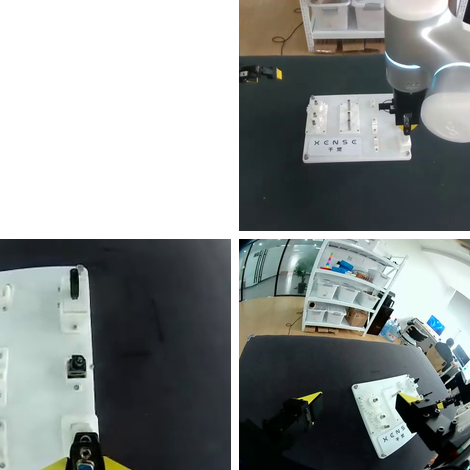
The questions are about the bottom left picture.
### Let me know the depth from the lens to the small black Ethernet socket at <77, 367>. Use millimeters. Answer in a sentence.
In camera coordinates, the small black Ethernet socket at <77, 367> has a depth of 164mm.

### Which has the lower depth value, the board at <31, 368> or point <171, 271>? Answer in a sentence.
For the board at <31, 368> versus point <171, 271>, closer to the camera is the board at <31, 368>.

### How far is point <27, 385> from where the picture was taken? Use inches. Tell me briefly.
The distance from the camera to point <27, 385> is 6.7in.

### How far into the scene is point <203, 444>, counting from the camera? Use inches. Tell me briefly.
The distance between the lens and point <203, 444> is 8.1in.

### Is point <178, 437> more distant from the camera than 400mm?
no

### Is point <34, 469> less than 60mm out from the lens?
no

